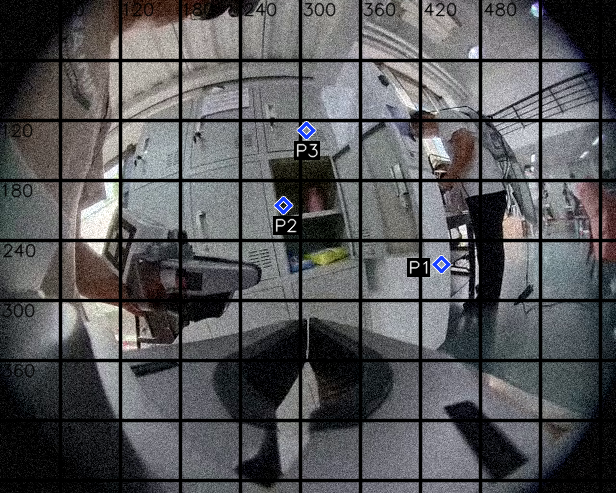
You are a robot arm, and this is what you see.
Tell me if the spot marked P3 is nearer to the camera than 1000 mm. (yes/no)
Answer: yes
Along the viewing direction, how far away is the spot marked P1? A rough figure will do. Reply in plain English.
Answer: The camera sees the spot marked P1 at a depth of 583 mm.
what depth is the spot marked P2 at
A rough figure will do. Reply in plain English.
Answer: The spot marked P2 sits 829 mm from the camera.
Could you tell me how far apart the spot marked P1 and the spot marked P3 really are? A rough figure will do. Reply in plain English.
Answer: Going straight from the spot marked P1 to the spot marked P3 covers 883 mm.
